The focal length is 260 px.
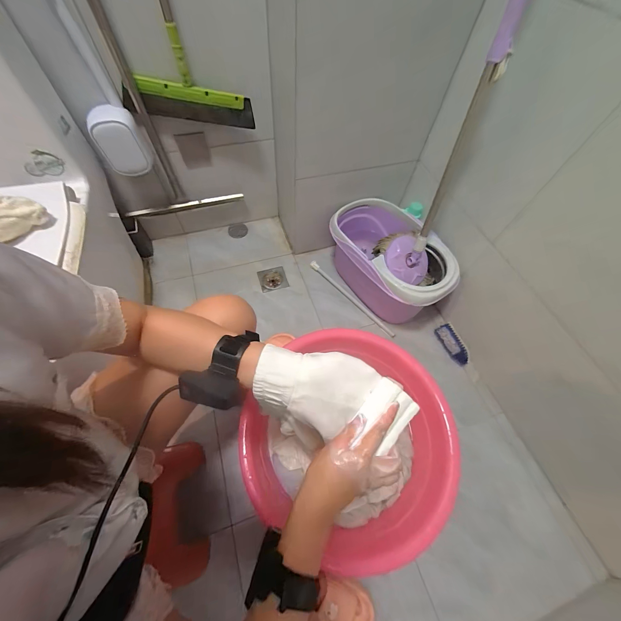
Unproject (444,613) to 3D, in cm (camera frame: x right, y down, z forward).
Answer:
(29.7, 66.9, 58.6)

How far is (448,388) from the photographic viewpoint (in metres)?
0.826

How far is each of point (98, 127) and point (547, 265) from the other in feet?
3.686

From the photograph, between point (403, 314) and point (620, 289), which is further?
point (403, 314)

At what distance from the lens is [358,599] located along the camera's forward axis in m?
0.560

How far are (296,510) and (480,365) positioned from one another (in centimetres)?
76.9

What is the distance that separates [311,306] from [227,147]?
57.3 cm

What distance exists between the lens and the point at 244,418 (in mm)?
576

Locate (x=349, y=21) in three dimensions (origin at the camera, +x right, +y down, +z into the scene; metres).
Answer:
(0.087, -0.645, 0.592)

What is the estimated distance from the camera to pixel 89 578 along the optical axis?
254mm

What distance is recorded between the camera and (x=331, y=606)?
542 millimetres

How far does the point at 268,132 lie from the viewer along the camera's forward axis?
836 millimetres

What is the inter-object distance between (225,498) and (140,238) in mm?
846

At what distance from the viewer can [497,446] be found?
72.2 cm

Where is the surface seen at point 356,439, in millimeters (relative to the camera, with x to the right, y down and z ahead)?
(55, 153, 315)

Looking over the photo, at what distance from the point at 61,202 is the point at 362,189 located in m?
0.816

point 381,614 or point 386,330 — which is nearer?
point 381,614

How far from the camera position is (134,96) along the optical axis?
647mm

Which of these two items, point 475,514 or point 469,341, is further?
point 469,341

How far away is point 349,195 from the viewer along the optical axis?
94.3cm

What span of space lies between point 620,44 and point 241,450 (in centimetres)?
95.0
